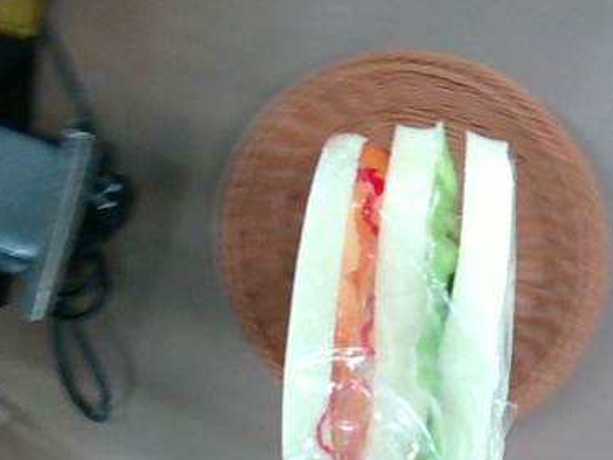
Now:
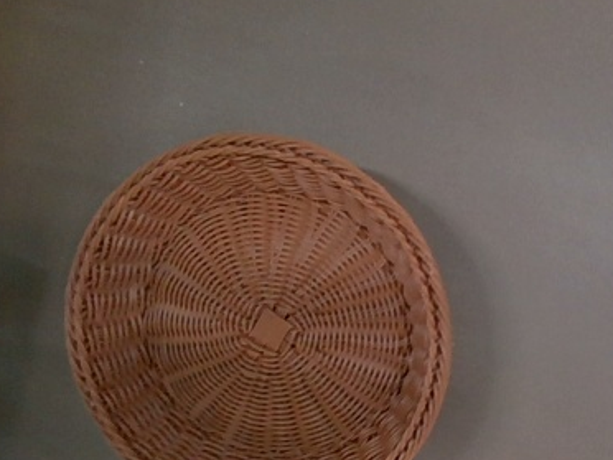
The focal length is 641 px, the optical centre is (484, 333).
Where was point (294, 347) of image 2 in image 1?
hidden
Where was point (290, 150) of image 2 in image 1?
[461, 72]
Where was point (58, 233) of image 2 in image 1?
[201, 131]
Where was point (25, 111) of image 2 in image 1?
[175, 0]
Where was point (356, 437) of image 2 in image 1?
hidden
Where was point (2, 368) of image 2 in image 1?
[137, 261]
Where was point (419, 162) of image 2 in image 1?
[578, 93]
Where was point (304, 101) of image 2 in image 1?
[467, 16]
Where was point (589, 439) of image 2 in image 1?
out of view
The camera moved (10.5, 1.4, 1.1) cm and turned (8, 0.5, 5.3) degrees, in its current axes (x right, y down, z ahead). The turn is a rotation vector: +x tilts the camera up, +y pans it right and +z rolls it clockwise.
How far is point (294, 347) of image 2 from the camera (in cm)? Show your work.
Same point in image 1: hidden, so can't triangulate
Estimated depth ≈ 51.4 cm
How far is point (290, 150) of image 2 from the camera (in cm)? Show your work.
Same point in image 1: (461, 72)
Lens distortion: small
Corrected for the turn = (461, 72) rotated by (-8, -0.5, -5.3) degrees = (438, 174)
Disparity in x = 438 - 290 = 148 px
Pixels from centre = 438 - 484 = -46 px
Depth = (focal length · move right - pixels from centre · move ahead) / disparity = (641 · 10.5 - (-46) · 1.1) / 148 = (6730.5 - (-50.6)) / 148 = 6781.1 / 148 = 45.8 cm
